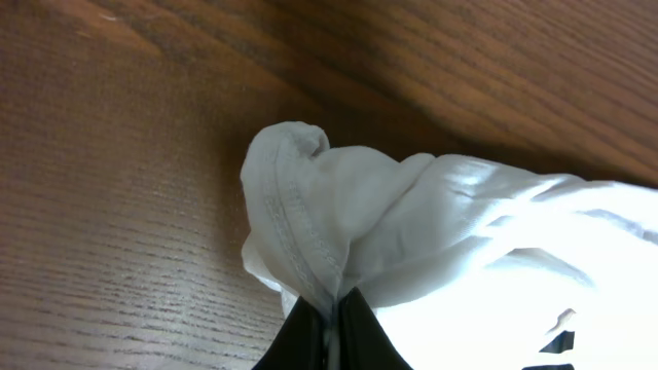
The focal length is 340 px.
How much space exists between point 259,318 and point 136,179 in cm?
8.6

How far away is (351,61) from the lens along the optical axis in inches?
6.78

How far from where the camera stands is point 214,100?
15.6 cm

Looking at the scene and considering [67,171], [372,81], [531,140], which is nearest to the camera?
[67,171]

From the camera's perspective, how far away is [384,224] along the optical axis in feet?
0.54

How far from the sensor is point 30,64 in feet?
0.45

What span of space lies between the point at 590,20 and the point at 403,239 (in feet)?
0.63

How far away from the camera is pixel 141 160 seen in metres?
0.15

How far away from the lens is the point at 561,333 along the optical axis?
0.20 meters

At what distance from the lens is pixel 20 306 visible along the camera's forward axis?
138mm

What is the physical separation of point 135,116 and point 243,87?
49 mm

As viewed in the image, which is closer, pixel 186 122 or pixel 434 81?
pixel 186 122

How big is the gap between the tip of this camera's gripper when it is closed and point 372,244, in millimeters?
70

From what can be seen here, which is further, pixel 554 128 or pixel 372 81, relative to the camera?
pixel 554 128

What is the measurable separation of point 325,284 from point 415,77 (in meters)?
0.13

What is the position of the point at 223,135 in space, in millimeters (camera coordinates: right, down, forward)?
(-51, -24, 157)

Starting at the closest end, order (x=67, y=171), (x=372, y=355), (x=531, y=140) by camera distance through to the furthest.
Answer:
1. (x=372, y=355)
2. (x=67, y=171)
3. (x=531, y=140)

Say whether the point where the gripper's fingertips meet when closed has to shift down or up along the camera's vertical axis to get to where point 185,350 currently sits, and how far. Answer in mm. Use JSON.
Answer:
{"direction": "down", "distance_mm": 43}

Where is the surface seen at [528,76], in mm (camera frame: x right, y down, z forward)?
(119, -66, 200)

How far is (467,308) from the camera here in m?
0.18

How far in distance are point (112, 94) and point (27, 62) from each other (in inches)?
1.30

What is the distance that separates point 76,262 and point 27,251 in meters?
0.02

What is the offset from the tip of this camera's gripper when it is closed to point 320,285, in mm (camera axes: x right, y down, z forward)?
(-2, -5, 0)

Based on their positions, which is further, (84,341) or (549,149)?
(549,149)

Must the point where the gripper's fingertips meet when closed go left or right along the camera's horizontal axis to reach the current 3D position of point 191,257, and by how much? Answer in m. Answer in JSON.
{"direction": "left", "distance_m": 0.064}

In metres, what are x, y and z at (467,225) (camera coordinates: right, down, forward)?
(0.070, 0.021, 0.173)

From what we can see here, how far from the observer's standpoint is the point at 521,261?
0.616 ft
